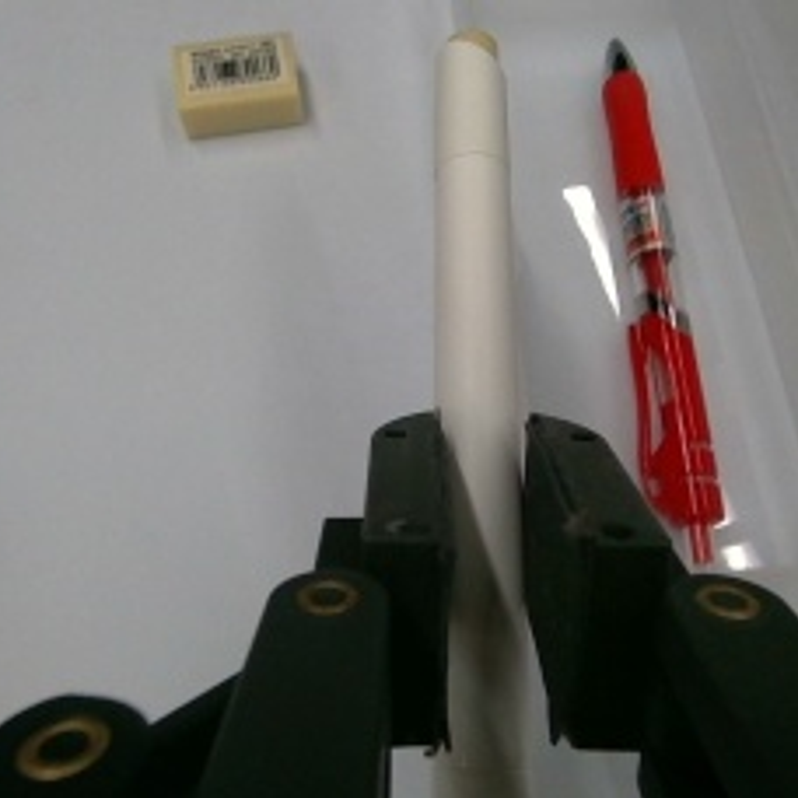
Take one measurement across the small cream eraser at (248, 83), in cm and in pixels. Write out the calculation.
Real size ≈ 3.2 cm
Edge pixels: (178, 94), (299, 76)
Size in pixels = √((299 - 178)² + (94 - 76)²) = 122 px
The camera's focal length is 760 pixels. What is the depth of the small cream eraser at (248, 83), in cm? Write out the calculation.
Depth = focal length · real size / size in pixels = 760 · 3.2 / 122 = 19.9 cm
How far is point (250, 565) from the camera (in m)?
0.164
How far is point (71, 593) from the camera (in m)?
0.161
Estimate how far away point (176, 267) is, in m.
0.192
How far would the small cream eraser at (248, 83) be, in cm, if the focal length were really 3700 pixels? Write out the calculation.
Depth = focal length · real size / size in pixels = 3700 · 3.2 / 122 = 97.0 cm
